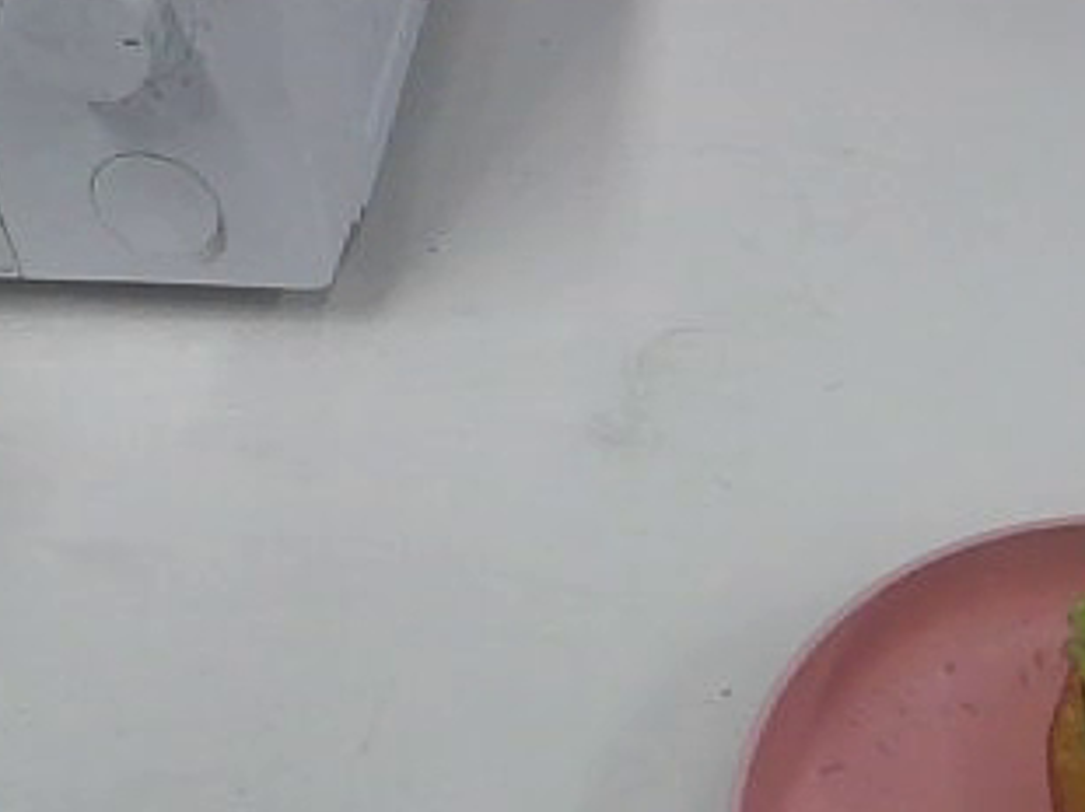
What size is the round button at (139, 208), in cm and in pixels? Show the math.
Physical size ≈ 3.5 cm
Endpoints: (96, 208), (218, 208)
Size in pixels = 218 - 96 = 122 px
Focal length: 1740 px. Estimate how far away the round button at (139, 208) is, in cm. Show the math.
Distance from the camera = focal length × physical size / size in pixels = 1740 × 3.5 / 122 = 49.9 cm
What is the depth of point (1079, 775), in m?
0.381
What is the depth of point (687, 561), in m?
0.473
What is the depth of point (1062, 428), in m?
0.509
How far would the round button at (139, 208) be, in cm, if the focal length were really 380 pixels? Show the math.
Distance from the camera = focal length × physical size / size in pixels = 380 × 3.5 / 122 = 10.9 cm
